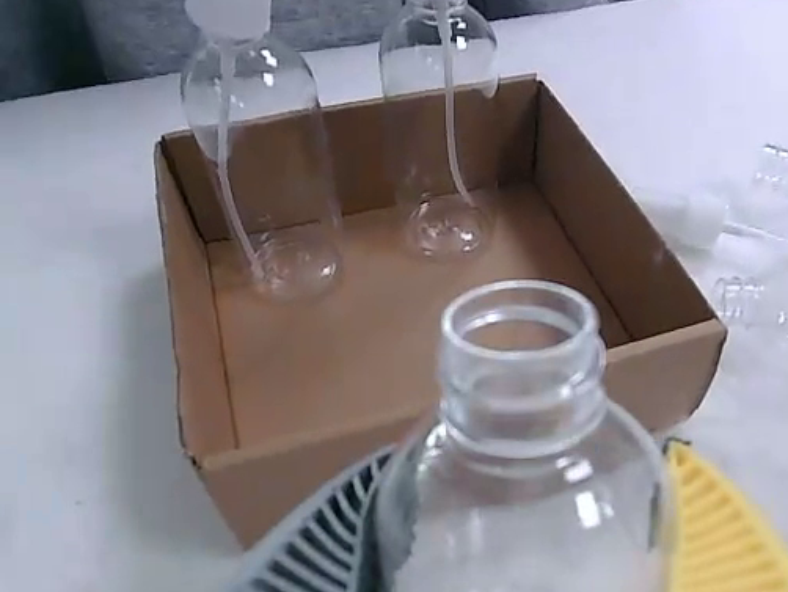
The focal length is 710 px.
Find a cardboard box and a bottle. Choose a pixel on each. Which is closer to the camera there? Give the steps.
Cardboard box: at (291, 391), depth ~ 25.6 cm
Bottle: at (245, 77), depth ~ 22.0 cm
Depths: 22.0 < 25.6
Answer: bottle
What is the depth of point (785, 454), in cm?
24.5
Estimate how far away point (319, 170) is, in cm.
25.5
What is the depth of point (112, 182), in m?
0.334
